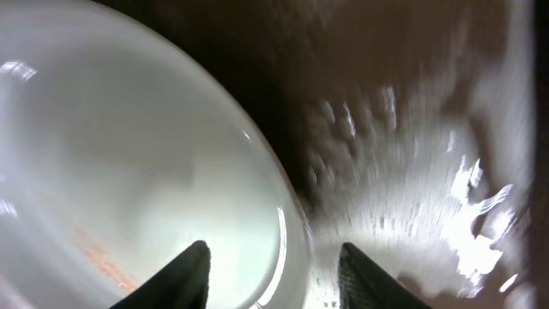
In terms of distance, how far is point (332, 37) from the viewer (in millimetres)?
87

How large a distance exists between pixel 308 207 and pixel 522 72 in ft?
0.261

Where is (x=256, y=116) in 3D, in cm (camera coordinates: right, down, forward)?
(-0.6, -1.4, 10.4)

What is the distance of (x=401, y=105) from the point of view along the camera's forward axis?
8.9 cm

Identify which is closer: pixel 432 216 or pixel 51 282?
pixel 432 216

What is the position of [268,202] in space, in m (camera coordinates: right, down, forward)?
(-0.002, 0.020, 0.116)

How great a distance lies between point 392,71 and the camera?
87 mm

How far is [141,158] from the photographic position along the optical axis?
124 millimetres

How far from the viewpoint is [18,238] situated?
0.167 m

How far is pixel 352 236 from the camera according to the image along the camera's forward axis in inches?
4.42

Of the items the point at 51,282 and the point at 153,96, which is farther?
the point at 51,282

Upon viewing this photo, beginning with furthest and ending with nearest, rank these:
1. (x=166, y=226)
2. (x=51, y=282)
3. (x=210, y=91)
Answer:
(x=51, y=282) → (x=166, y=226) → (x=210, y=91)

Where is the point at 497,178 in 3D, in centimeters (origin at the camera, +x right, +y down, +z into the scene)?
(7.3, 0.8, 9.0)

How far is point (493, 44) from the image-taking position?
7.7 cm

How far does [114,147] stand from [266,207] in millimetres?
75

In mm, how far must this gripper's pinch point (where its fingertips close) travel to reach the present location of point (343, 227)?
34

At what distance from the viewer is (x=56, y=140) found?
0.134m

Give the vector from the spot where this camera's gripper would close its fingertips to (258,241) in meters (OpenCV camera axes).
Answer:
(-0.006, 0.005, 0.030)

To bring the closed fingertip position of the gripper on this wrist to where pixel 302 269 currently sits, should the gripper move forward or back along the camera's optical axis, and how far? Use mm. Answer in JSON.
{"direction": "forward", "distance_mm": 30}

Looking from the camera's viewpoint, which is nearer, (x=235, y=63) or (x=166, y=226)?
(x=235, y=63)

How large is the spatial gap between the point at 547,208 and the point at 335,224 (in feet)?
0.224

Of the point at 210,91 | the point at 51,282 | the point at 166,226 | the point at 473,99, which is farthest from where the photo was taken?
the point at 51,282

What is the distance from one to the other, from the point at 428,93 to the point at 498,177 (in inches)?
1.43

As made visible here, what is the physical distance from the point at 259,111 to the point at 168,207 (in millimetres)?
67

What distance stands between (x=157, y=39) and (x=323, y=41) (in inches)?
2.39

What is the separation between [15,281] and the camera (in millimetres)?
178

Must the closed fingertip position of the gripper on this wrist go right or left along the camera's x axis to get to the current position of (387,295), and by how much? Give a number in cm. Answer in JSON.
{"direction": "right", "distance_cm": 2.5}
